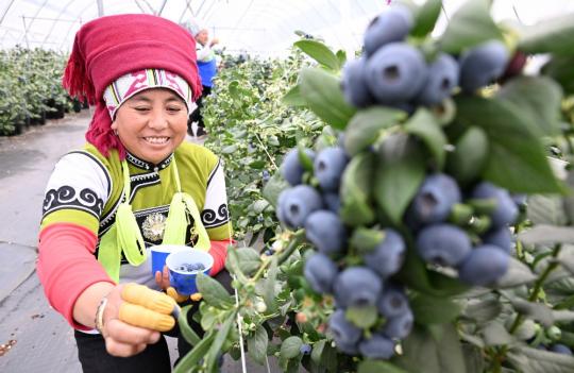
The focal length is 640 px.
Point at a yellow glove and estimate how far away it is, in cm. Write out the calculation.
Pixel: (148, 308)
Edges: (121, 298), (174, 319)
Span in the image = √((174 − 121)² + (319 − 298)²) = 57 px
Real span ≈ 8.3 cm
Depth = focal length × real span ÷ span in the image = 640 × 8.3 ÷ 57 = 93.2 cm
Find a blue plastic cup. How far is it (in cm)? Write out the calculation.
Pixel: (185, 275)
Edges: (173, 287), (201, 250)
Span in the image = √((201 − 173)² + (287 − 250)²) = 46 px
Real span ≈ 8.5 cm
Depth = focal length × real span ÷ span in the image = 640 × 8.5 ÷ 46 = 118.3 cm
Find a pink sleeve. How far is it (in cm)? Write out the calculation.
Pixel: (68, 266)
Edges: (66, 223), (70, 324)
Span in the image = √((70 − 66)² + (324 − 223)²) = 101 px
Real span ≈ 16.4 cm
Depth = focal length × real span ÷ span in the image = 640 × 16.4 ÷ 101 = 103.9 cm
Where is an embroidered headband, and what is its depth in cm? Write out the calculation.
Pixel: (142, 84)
Edges: (104, 91), (188, 84)
Span in the image = √((188 − 104)² + (91 − 84)²) = 84 px
Real span ≈ 16.6 cm
Depth = focal length × real span ÷ span in the image = 640 × 16.6 ÷ 84 = 126.5 cm
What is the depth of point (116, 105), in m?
1.28
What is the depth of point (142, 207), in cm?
136.6
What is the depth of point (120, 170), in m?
1.31
